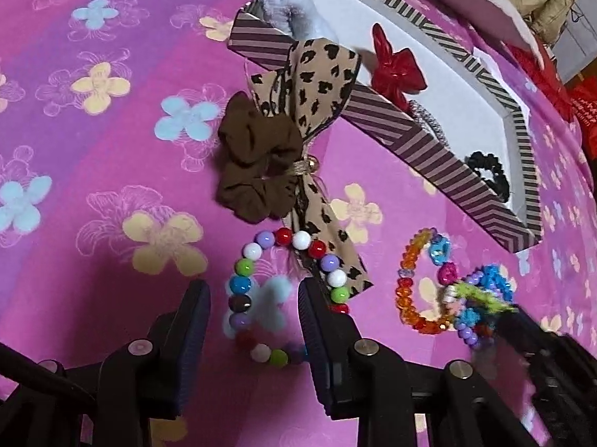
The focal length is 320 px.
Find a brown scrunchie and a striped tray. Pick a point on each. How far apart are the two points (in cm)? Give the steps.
Brown scrunchie: at (256, 187), depth: about 16.0 cm
Striped tray: at (253, 39), depth: about 20.7 cm
Gap across the image: about 10.9 cm
Depth gap = 20.7 - 16.0 = 4.7 cm
Straight-line distance = sqrt(gap across the image^2 + depth gap^2) = sqrt(10.9^2 + 4.7^2) = 11.9 cm
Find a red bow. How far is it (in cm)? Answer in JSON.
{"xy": [398, 74], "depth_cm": 25.1}
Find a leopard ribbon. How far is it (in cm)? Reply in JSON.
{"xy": [314, 84], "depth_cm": 15.8}
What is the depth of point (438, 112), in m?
0.281
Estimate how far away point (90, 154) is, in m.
0.159
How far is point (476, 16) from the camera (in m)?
0.451
